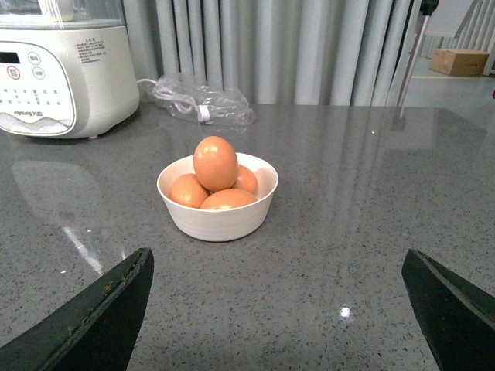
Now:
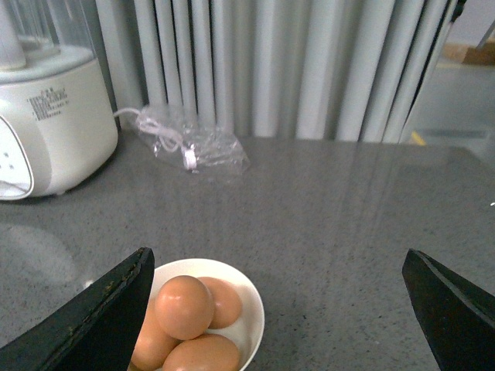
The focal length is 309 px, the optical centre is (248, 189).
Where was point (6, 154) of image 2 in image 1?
[55, 91]
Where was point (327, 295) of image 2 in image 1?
[327, 189]
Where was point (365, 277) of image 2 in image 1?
[358, 179]
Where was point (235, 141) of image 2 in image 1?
[242, 97]
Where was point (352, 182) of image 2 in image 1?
[345, 129]
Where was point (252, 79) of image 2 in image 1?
[255, 52]
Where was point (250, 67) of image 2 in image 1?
[253, 41]
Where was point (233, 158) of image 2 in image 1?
[241, 110]
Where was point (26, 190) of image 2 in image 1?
[69, 126]
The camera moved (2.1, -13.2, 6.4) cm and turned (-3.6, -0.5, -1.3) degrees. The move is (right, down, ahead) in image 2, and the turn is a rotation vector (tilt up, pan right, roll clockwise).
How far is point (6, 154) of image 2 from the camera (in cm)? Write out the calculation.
In image 1: (55, 91)
Lens distortion: small
With the camera's turn undone = (55, 91) rotated by (3.6, 0.5, 1.3) degrees = (57, 65)
Shift in y = 65 - 154 = -89 px
Pixels from centre = 65 - 189 = -124 px
Depth = (focal length * move down - pixels from centre * move ahead) / shift = (309 * (-13.2) - (-124) * 6.4) / (-89) = (-4078.8 - (-793.6)) / (-89) = -3285.2 / (-89) = 36.9 cm
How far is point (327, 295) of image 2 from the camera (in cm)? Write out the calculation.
In image 1: (327, 189)
Lens distortion: small
With the camera's turn undone = (327, 189) rotated by (3.6, 0.5, 1.3) degrees = (330, 171)
Shift in y = 171 - 295 = -124 px
Pixels from centre = 171 - 189 = -18 px
Depth = (focal length * move down - pixels from centre * move ahead) / shift = (309 * (-13.2) - (-18) * 6.4) / (-124) = (-4078.8 - (-115.2)) / (-124) = -3963.6 / (-124) = 32.0 cm
